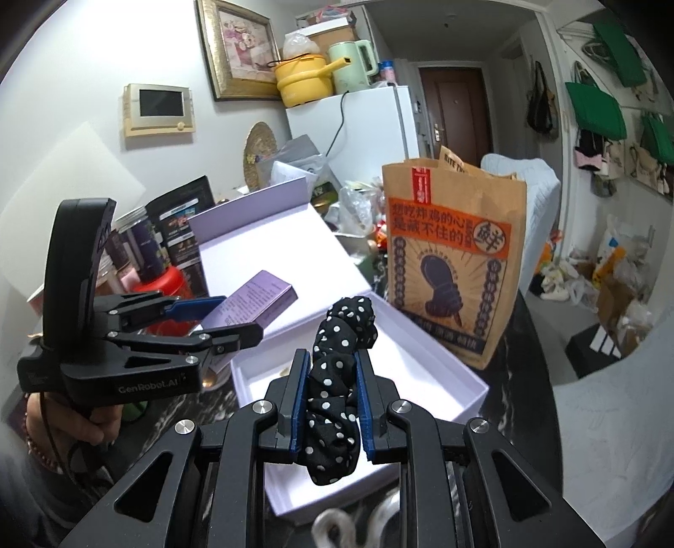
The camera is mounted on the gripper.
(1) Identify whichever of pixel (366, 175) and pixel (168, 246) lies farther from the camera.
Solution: pixel (366, 175)
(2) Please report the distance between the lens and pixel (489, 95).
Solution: 223.6 cm
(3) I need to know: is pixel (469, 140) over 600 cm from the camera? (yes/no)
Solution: no
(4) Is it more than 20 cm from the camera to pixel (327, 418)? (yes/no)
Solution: no
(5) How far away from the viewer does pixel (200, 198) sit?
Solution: 40.3 cm
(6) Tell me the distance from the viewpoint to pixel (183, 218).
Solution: 41.0 cm
